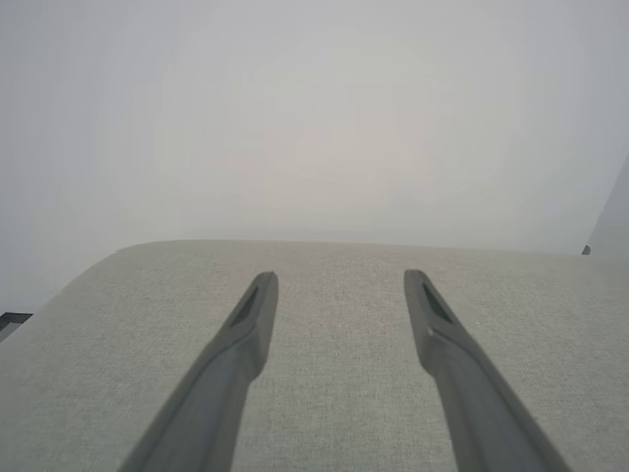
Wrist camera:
Q1. Distance from camera to point (330, 259): does it exceed 20 cm?
A1. Yes

Q2. For this image, determine the depth of point (434, 453). Report lengths in centimeters.
A2. 18.9 cm

Q3. Give me the depth of point (537, 283). Report lengths in centimeters.
A3. 34.8 cm

Q4. Is it the case that point (306, 151) lies farther from the camera than point (625, 307)?
A4. Yes

Q5. Which sits in front relative to the camera, point (109, 425) or point (263, 200)?
A5. Point (109, 425)

Q6. For the log: distance between point (537, 283) and point (263, 200) (centimeters)?
A6. 48.9 cm

